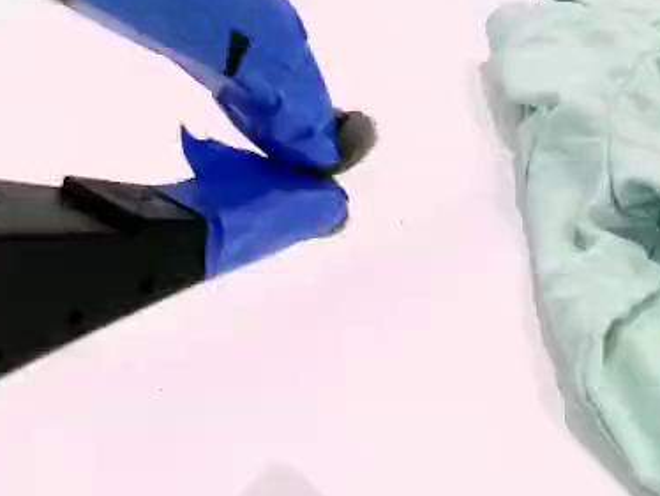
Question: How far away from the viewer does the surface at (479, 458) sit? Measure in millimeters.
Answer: 169 mm

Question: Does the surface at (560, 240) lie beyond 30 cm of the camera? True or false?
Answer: false

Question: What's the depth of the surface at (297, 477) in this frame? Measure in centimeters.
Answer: 17.6 cm

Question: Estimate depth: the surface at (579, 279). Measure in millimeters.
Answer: 205 mm

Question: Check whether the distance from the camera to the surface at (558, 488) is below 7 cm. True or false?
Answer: false

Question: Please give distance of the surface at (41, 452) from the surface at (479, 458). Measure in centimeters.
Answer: 10.7 cm

